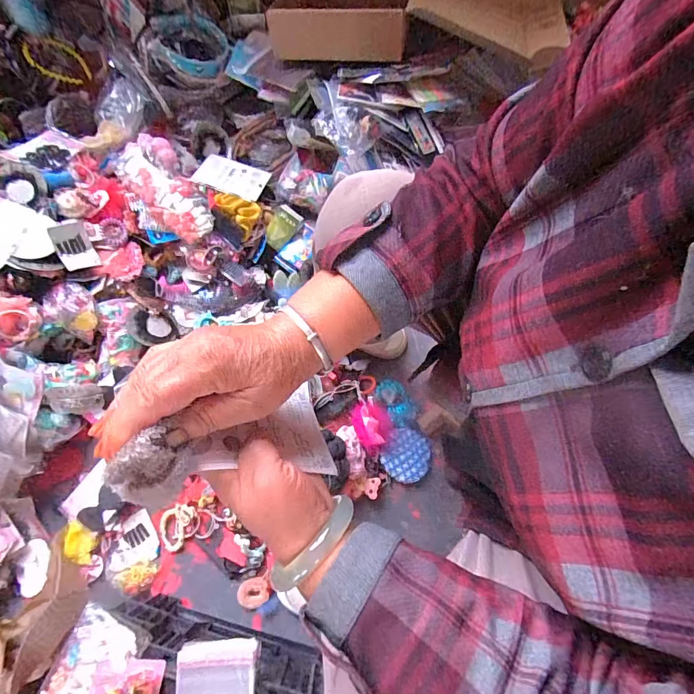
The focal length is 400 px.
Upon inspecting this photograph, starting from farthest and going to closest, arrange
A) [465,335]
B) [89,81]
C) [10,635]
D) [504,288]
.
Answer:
[89,81]
[10,635]
[465,335]
[504,288]

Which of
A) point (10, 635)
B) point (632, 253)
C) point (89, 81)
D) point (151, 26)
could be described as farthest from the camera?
point (89, 81)

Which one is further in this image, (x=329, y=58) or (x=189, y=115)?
(x=189, y=115)

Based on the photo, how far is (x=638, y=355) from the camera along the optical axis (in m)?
0.177

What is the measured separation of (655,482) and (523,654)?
0.450ft

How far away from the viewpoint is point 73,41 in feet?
3.307

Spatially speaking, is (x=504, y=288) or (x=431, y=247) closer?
(x=504, y=288)

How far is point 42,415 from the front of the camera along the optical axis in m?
0.716

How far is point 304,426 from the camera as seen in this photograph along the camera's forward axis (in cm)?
34.4

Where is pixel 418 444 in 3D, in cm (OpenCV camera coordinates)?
(13.7, 18.8, 76.7)

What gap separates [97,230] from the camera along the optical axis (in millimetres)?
787

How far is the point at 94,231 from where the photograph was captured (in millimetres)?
785

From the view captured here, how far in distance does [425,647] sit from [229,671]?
41.5 centimetres

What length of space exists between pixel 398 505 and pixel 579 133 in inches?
26.83

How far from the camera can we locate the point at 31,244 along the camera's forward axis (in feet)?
2.335

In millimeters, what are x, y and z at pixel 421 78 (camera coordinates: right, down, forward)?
(157, -563, 839)

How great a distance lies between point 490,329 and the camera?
251mm

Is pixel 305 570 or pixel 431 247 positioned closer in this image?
pixel 305 570

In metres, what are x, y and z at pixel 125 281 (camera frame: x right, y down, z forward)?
(-0.441, -0.131, 0.794)

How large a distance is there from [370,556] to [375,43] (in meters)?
0.921

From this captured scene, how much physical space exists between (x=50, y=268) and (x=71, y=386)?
0.217 m

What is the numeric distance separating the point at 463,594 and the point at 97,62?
4.585 feet

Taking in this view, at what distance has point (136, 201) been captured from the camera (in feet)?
2.670
